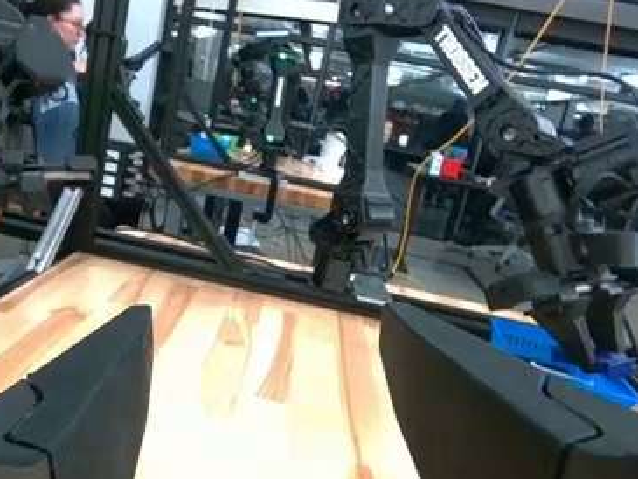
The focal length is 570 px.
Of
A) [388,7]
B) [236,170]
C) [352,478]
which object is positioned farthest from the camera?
[236,170]

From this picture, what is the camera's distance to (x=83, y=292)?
2.076 ft

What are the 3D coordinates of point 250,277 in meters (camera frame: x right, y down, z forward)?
(-0.096, 0.052, 0.781)

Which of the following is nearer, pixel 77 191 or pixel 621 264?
pixel 621 264

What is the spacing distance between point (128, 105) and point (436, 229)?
13.689 ft

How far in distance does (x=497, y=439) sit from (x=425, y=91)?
183.82 inches

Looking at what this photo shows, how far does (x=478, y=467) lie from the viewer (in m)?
0.079

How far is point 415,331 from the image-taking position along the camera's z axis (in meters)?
0.095

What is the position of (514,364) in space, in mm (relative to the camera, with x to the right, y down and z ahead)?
(27, 17, 84)

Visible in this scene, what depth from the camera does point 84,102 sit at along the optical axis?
0.719m

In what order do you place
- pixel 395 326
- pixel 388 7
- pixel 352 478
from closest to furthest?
pixel 395 326, pixel 352 478, pixel 388 7

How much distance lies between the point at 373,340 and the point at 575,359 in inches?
8.37

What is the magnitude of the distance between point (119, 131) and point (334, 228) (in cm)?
151.0

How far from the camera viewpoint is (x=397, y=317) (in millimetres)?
103

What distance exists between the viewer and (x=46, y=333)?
518 millimetres

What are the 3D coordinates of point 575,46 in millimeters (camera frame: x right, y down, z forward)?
(1828, -1398, 4437)

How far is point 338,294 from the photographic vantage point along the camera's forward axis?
2.609ft

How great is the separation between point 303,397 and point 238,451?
11.6cm

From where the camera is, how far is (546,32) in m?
4.305

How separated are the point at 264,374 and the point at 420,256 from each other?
4.280 meters

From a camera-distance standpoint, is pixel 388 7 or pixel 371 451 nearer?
pixel 371 451

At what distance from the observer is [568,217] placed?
611mm

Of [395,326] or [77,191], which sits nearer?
[395,326]
